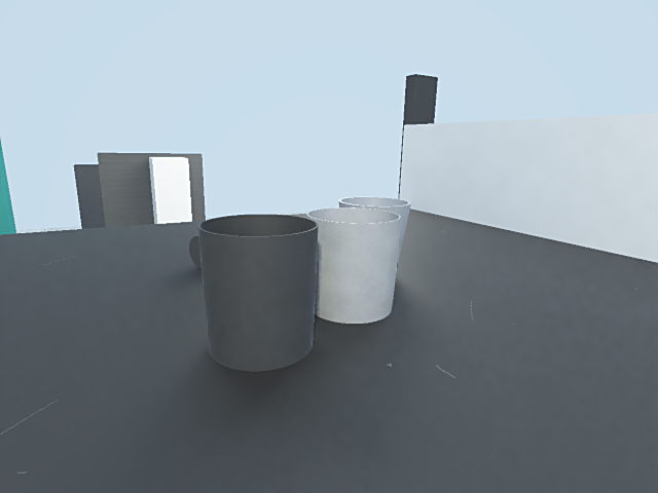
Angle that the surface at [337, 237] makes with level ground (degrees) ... 90
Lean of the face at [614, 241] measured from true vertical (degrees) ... 0
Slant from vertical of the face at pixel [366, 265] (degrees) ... 1
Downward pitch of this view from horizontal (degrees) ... 14
